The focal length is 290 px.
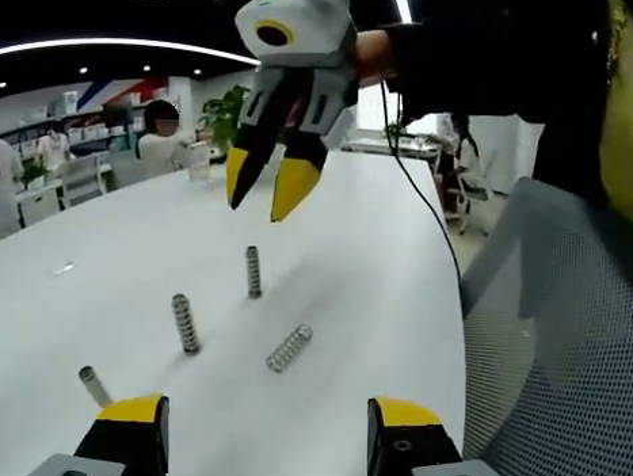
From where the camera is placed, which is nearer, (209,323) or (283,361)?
(283,361)

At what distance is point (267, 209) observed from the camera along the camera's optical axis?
2.065 feet

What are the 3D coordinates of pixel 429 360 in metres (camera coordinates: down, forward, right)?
(0.104, 0.225, 0.103)

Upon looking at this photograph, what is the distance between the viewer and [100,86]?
4.005 metres

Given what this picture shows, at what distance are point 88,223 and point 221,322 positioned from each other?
0.618m

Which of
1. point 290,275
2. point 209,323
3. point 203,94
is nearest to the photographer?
point 209,323

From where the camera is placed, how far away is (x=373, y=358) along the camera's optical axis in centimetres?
22.8

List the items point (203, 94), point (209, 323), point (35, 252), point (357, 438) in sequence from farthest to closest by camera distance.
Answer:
point (203, 94)
point (35, 252)
point (209, 323)
point (357, 438)

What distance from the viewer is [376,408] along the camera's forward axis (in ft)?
0.303

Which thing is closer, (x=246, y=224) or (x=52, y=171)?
(x=246, y=224)

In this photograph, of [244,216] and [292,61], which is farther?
[244,216]

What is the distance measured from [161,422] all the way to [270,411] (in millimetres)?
117

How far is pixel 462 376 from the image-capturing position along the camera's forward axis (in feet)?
0.672

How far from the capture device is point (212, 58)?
532.9 cm

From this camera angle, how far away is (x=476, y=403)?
0.648 feet

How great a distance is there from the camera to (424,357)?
228 mm

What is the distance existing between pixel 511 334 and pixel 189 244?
0.470 metres

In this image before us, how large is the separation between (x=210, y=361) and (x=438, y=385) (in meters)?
0.193

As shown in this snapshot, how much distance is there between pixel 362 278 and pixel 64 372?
1.159 feet

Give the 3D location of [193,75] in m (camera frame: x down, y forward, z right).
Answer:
(-4.138, 5.822, -2.842)

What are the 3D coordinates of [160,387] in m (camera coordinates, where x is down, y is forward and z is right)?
(0.117, 0.180, -0.121)

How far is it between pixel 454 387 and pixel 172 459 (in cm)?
21.9

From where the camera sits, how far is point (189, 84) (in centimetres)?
591.9
